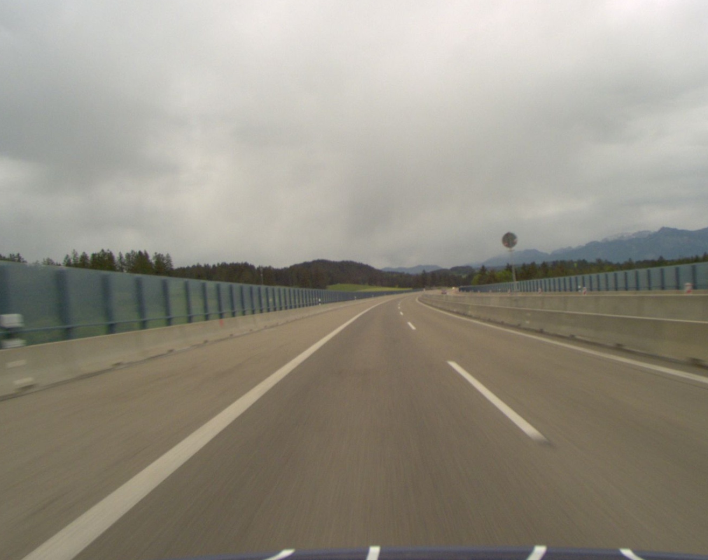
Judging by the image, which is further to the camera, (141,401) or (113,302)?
(113,302)

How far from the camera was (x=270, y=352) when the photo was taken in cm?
1536

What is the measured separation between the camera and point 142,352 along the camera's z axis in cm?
1349

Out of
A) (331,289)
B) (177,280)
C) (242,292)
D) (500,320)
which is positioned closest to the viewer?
(177,280)

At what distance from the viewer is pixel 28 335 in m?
11.4

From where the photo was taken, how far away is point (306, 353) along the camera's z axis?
14.5 metres

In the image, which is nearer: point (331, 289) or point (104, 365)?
point (104, 365)

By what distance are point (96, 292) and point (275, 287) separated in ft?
75.0

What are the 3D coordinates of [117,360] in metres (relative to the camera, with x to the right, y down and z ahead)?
(-5.74, 1.99, 12.13)

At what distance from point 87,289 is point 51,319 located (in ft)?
5.95

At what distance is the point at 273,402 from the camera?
782 cm

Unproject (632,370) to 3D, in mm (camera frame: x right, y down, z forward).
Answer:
(5553, 1807, 9458)

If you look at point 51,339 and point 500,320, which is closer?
point 51,339

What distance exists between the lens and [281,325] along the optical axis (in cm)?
2957

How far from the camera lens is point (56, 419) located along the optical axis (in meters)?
7.29

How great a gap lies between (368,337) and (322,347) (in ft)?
11.3

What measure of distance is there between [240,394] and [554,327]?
12310 mm

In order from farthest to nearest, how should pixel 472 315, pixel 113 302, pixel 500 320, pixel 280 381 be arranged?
pixel 472 315 > pixel 500 320 > pixel 113 302 > pixel 280 381

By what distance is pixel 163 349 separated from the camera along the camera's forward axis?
14671mm

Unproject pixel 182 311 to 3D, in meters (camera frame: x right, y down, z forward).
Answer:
(-6.85, 1.29, 19.95)

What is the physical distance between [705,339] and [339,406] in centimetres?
703

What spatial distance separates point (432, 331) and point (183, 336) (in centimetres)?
1067

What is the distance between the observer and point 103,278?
47.9 ft
